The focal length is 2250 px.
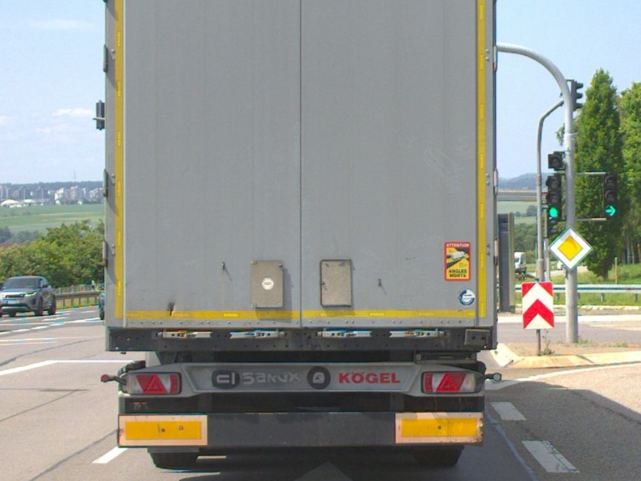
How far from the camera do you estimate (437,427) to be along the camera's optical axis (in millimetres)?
14324

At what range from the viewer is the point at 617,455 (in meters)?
18.8

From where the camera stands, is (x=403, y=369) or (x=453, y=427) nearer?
(x=453, y=427)

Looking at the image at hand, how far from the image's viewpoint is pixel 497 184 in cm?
1382

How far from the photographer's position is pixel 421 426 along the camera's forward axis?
1412 cm

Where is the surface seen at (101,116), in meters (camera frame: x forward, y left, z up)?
(14.00, 1.36, 0.76)

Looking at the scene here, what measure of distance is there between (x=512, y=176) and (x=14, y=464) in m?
5.62

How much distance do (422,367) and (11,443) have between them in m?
6.37

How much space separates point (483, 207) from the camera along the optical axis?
558 inches

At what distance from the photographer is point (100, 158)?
46.5ft

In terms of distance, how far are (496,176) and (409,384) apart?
152 centimetres

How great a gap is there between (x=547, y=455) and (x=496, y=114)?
5.59 metres

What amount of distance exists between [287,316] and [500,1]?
7.85 feet

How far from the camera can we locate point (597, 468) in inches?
682

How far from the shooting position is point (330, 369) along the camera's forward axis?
17449 millimetres

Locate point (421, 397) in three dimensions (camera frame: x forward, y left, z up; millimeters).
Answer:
(14259, -642, -990)

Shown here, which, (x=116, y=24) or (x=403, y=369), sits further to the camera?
(x=403, y=369)

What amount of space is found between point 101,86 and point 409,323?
96.3 inches

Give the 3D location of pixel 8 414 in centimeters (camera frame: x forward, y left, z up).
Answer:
(2372, 328, -182)

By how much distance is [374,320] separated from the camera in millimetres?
14162
